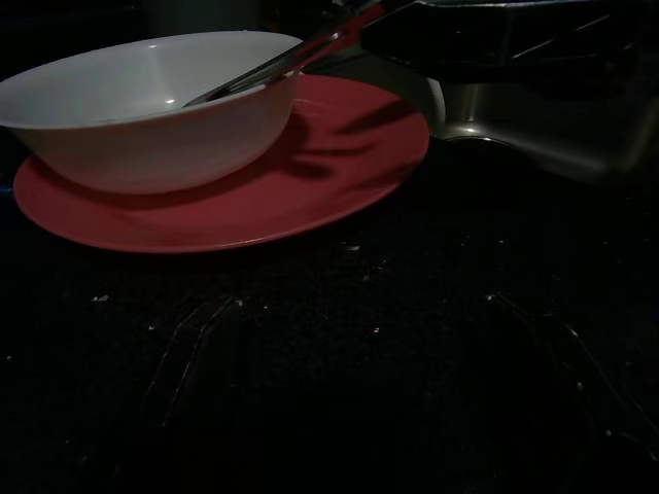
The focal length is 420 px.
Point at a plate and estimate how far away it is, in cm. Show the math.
Position in the image: (341, 176)
Opposite edges: (49, 230), (423, 117)
Apparent size = √((423 - 49)² + (230 - 117)²) = 391 px
Physical size ≈ 18.5 cm
Distance = focal length · physical size / apparent size = 420 · 18.5 / 391 = 19.9 cm
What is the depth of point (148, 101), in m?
0.260
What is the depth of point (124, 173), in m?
0.173
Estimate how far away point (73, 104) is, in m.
0.237
